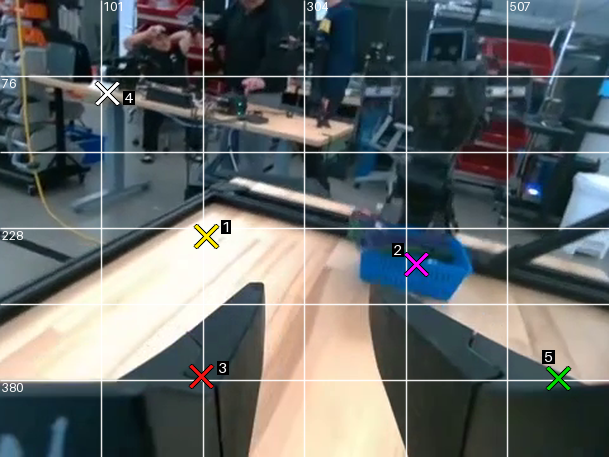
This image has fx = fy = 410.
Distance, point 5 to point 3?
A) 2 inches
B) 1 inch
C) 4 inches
A
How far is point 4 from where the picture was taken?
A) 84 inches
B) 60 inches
A
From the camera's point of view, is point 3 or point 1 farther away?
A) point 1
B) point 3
A
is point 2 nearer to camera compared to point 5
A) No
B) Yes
A
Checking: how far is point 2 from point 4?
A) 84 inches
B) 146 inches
A
